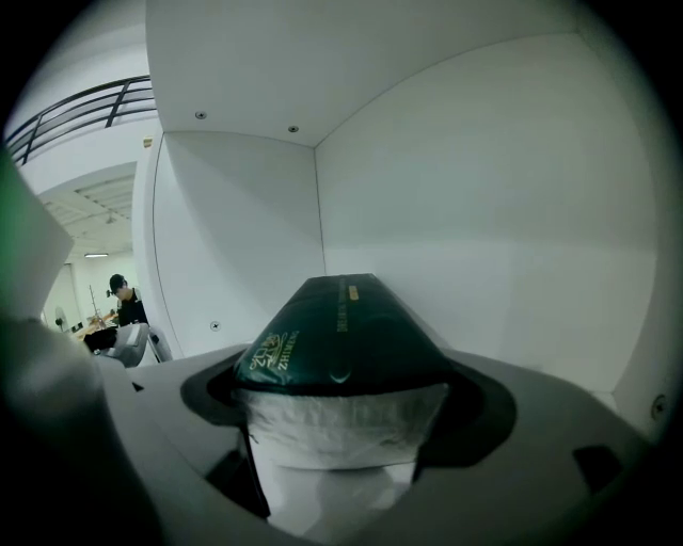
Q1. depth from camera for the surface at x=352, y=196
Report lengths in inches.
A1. 7.7 inches.

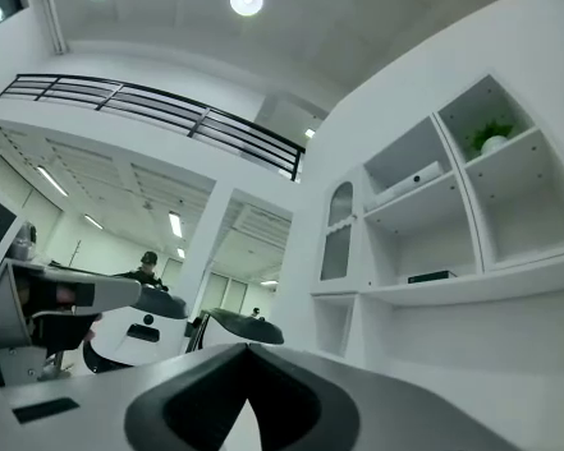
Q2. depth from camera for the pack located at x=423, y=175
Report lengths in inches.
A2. 23.2 inches.

